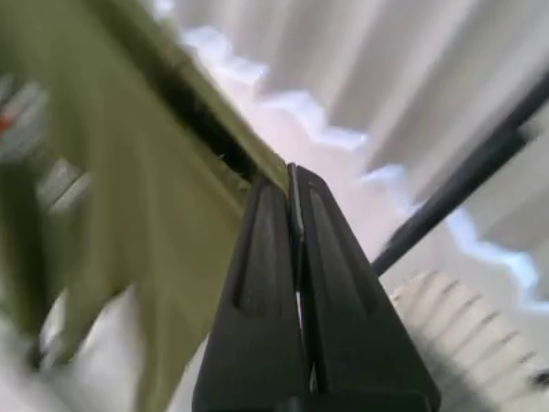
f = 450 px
depth of the spot at column 452, row 130 (mm) ... 1177
measured depth of the spot at column 452, row 28 (mm) ... 1026
the spot at column 431, row 103 distance from lens (mm) ... 1163
the spot at column 500, row 390 depth (from camera) (mm) ... 717
depth reading for the spot at column 401, row 162 (mm) ... 1340
camera distance the spot at column 396, row 84 minus the spot at column 440, row 0 (mm) ... 186
the spot at column 401, row 162–the spot at column 500, row 390 distance (mm) ... 752
